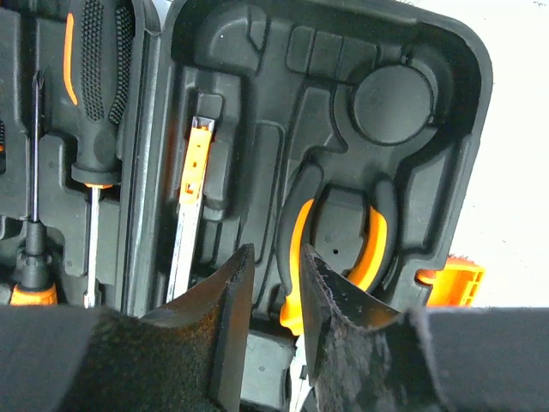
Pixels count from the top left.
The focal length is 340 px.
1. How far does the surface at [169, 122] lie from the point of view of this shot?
6.2 in
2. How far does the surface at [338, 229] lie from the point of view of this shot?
6.7 in
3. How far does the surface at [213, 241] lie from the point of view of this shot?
7.6 in
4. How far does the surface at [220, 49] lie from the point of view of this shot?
6.5 in
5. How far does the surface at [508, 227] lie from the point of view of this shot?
7.1 in
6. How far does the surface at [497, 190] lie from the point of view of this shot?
6.9 in
